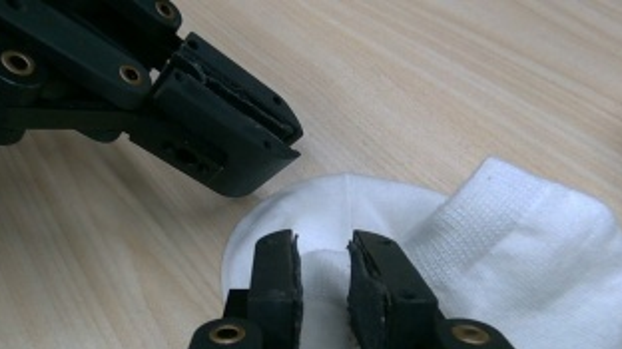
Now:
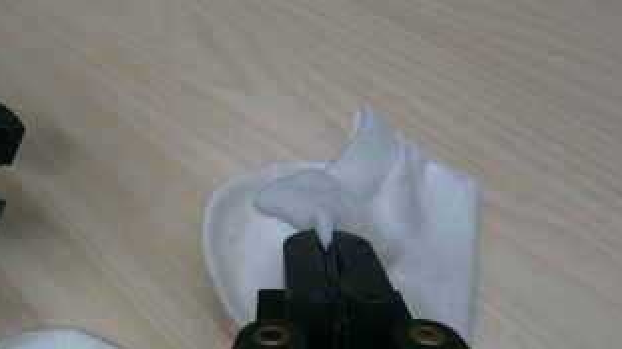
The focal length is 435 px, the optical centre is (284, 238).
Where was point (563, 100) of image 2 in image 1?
out of view
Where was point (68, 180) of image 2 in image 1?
[261, 67]
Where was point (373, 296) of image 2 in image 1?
on the gripper
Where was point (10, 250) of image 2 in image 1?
hidden
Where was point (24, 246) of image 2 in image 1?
hidden
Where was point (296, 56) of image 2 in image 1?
out of view
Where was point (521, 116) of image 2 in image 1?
out of view
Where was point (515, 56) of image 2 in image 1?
out of view
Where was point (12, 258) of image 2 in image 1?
hidden
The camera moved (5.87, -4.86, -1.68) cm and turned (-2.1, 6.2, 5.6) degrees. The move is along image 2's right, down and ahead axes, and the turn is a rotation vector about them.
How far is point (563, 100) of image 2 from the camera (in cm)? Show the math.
Same point in image 1: out of view, so can't triangulate
Depth ≈ 19.7 cm
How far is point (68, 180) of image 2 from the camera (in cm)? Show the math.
Same point in image 1: (261, 67)
Lens distortion: small
Corrected for the turn = (261, 67) rotated by (2.1, -6.2, -5.6) degrees = (195, 51)
Disparity in y = 51 - 180 = -129 px
Pixels from centre = 51 - 238 = -187 px
Depth = (focal length × move down - pixels from centre × move ahead) / disparity = (435 × (-4.86) - (-187) × (-1.68)) / (-129) = (-2114.1 - 314.16) / (-129) = -2428.26 / (-129) = 18.8 cm
